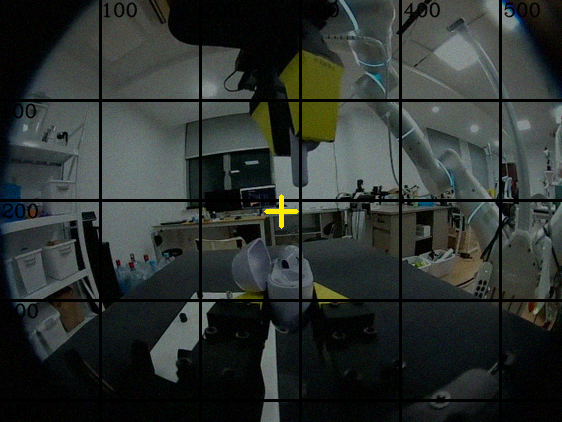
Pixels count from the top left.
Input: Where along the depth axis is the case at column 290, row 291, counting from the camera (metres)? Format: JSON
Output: {"estimate_m": 0.08}
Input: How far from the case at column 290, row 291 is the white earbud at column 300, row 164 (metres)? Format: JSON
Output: {"estimate_m": 0.06}
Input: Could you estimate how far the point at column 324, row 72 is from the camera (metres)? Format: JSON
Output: {"estimate_m": 0.06}
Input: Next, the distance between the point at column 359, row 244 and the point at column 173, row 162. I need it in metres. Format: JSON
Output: {"estimate_m": 3.21}
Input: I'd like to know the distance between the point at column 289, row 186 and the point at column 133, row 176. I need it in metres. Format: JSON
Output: {"estimate_m": 2.28}
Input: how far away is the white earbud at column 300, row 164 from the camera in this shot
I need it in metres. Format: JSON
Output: {"estimate_m": 0.08}
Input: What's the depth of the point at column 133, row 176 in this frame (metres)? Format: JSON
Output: {"estimate_m": 1.77}
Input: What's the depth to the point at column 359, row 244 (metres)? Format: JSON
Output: {"estimate_m": 0.60}
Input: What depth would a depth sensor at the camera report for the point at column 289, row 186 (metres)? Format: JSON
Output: {"estimate_m": 2.73}
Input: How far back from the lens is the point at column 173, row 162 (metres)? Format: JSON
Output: {"estimate_m": 2.66}
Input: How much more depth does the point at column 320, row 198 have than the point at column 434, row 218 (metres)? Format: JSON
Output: {"estimate_m": 1.13}
